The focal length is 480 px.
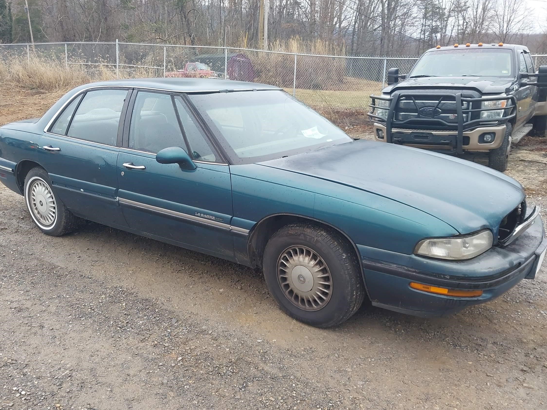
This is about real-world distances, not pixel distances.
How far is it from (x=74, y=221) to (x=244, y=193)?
2337 mm

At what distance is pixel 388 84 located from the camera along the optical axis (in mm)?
9003

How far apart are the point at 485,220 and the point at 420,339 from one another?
0.89m

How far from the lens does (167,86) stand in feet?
13.1

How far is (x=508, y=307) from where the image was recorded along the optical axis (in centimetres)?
355

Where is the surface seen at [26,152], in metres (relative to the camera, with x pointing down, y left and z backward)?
(-0.53, 2.48, -4.77)

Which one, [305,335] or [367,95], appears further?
[367,95]

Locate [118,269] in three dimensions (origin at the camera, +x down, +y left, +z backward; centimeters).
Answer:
(56, 135, -416)

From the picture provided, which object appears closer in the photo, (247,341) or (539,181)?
(247,341)

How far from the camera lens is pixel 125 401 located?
8.27 ft

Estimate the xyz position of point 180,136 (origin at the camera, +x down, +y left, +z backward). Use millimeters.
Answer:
(-526, 717, -3708)

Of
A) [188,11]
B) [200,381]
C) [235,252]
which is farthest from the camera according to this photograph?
[188,11]

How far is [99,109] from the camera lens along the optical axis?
14.3 feet

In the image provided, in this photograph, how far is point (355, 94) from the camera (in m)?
17.0

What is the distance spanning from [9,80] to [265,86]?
17965mm

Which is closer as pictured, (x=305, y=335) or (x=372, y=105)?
(x=305, y=335)

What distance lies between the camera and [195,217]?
3.58 metres

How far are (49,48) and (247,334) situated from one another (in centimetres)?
1972

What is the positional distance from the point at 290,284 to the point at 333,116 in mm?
10778

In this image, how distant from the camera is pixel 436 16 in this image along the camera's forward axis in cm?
4149

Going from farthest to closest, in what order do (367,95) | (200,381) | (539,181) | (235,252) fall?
(367,95) > (539,181) > (235,252) > (200,381)

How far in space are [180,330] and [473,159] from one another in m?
6.49

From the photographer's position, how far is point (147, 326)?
3.25 metres
